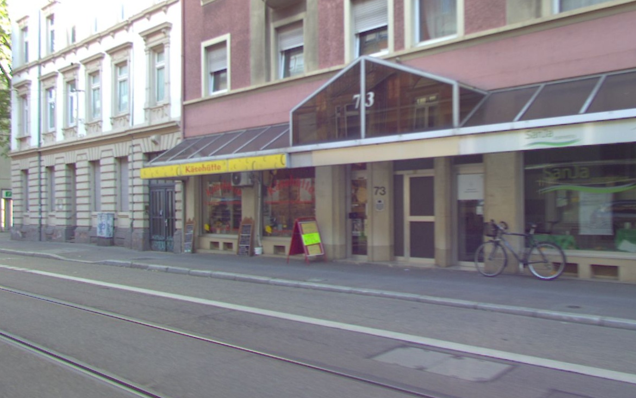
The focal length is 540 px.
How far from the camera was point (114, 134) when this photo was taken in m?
21.5

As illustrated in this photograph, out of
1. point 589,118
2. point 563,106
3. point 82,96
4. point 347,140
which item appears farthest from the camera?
point 82,96

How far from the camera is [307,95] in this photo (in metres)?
12.7

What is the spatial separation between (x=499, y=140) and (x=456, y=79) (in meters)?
1.47

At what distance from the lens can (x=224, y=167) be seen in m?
14.5

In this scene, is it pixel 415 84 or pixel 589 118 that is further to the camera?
pixel 415 84

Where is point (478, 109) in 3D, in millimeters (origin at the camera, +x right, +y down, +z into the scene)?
(3121, -1698, 10434)

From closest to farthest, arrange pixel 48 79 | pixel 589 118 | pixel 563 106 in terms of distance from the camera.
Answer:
pixel 589 118 → pixel 563 106 → pixel 48 79

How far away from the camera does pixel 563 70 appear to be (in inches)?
395

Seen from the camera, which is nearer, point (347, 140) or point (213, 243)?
point (347, 140)

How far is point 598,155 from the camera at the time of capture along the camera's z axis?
1444cm

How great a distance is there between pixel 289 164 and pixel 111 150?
1195cm

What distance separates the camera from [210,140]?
1687 cm

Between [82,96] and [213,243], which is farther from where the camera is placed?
[82,96]

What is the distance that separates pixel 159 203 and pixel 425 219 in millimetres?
11142

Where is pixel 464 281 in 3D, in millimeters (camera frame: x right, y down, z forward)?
(2711, 1490, 9928)

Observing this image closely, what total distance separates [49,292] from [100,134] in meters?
13.8

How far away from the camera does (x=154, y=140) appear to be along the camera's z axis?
19.5m

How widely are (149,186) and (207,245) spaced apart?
402cm

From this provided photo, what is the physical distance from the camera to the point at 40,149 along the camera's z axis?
26430 mm

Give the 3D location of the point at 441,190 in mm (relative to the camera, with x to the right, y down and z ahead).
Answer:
(2750, -180, 11925)

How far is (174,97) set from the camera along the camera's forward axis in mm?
18901

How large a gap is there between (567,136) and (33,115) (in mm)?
26185
